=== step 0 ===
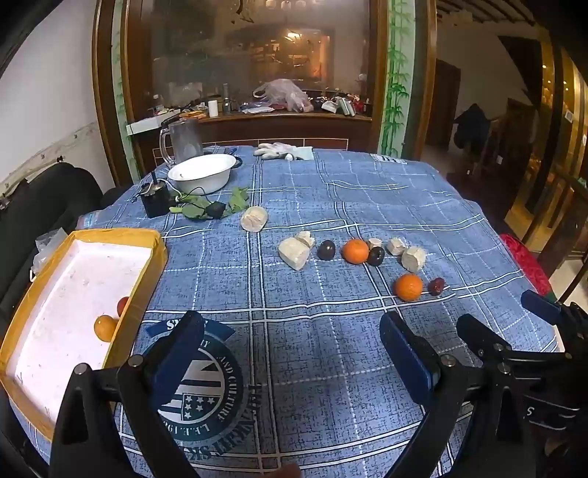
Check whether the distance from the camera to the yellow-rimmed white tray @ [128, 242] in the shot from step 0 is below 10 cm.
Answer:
No.
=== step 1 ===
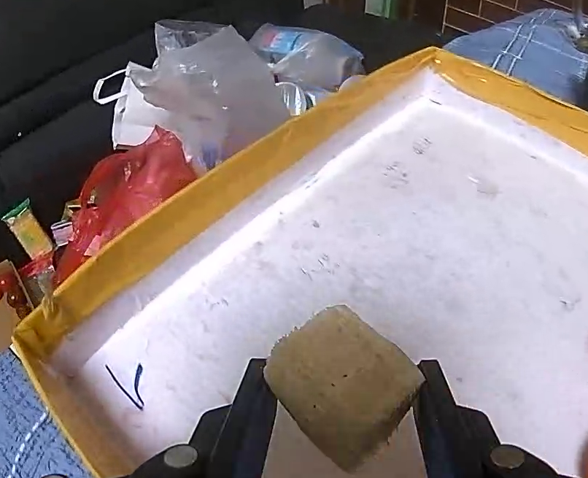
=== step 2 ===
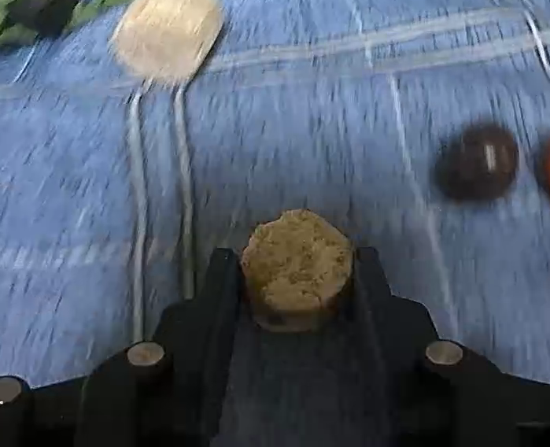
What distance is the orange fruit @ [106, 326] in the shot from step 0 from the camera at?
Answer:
18 cm.
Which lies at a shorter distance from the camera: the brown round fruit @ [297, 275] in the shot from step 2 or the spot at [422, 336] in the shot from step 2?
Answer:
The spot at [422, 336] in the shot from step 2.
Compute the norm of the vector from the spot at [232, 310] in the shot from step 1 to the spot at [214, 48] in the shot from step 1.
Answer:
51 cm.
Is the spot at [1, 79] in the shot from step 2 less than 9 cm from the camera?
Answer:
No.
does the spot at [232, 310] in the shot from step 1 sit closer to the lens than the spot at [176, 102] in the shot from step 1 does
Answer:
Yes.
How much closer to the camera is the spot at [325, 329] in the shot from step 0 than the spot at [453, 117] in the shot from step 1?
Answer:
8 cm.
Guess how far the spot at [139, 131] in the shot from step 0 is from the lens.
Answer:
81 cm.
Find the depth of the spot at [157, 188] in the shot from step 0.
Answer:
36 cm.
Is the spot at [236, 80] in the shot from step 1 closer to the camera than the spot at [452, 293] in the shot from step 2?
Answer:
No.
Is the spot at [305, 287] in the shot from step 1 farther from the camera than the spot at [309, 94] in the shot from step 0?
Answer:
No.
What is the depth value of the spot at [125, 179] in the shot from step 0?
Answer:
114 cm.
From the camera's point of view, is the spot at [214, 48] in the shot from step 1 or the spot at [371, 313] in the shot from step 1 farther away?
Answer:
The spot at [214, 48] in the shot from step 1.
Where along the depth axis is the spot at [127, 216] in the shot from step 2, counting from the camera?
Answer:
15 cm.
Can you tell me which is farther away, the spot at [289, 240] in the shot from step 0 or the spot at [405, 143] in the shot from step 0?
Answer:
The spot at [405, 143] in the shot from step 0.
